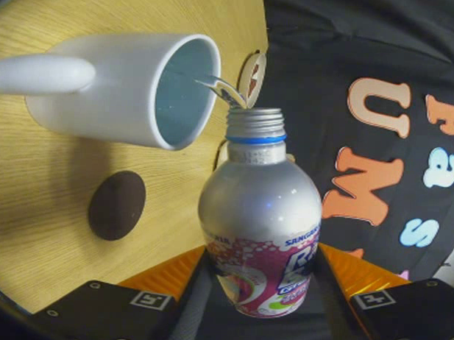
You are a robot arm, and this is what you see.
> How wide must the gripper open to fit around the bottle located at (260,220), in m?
0.062 meters
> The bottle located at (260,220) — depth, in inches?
4.0 inches
